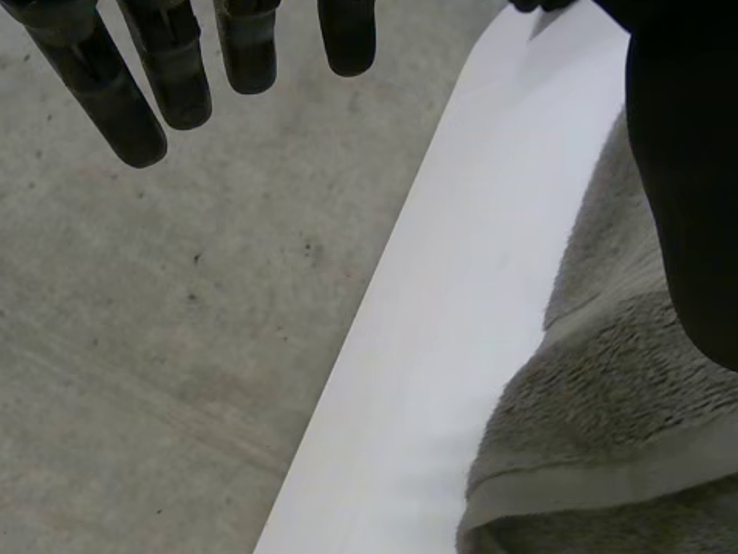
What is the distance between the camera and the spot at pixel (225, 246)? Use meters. 0.589 m
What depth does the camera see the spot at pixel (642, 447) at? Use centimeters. 18.9 cm
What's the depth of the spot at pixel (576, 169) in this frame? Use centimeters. 38.7 cm
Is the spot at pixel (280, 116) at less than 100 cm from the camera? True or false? True
